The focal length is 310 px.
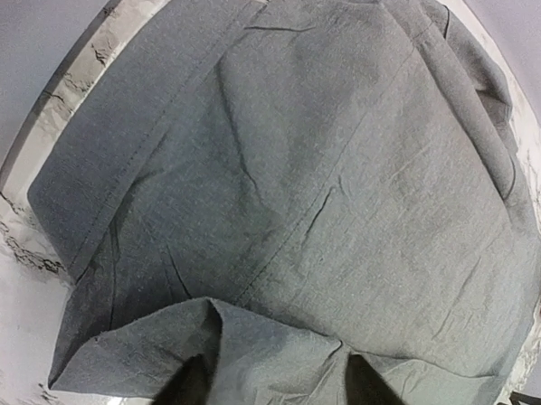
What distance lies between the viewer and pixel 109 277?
14.3cm

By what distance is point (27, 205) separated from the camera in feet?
0.42

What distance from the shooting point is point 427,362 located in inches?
9.98

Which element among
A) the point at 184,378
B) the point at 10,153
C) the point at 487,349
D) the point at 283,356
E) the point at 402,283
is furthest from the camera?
the point at 487,349

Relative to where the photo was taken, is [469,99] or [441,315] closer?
[469,99]

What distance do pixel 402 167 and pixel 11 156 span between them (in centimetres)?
24.9

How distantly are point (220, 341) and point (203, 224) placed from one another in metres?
0.06

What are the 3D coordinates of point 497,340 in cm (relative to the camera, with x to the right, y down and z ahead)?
(32.4, 19.4, 32.1)

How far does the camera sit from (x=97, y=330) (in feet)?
0.44

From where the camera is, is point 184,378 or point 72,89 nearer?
point 184,378

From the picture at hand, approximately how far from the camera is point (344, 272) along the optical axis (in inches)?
7.97

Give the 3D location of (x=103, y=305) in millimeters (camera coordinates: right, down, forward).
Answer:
(-90, 54, 141)

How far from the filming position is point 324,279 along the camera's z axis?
196 mm

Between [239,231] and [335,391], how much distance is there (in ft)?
0.47

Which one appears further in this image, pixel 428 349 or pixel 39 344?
pixel 428 349

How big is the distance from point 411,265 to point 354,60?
16.4 cm

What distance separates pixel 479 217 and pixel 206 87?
272 millimetres

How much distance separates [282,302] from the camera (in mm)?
186

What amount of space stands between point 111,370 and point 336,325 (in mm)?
152

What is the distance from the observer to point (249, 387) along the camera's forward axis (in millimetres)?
165

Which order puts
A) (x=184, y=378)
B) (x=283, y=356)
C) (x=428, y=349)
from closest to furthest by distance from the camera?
(x=184, y=378) → (x=283, y=356) → (x=428, y=349)

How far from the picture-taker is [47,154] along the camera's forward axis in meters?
0.13

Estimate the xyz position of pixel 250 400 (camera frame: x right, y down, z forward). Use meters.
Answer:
(-0.013, 0.128, 0.168)
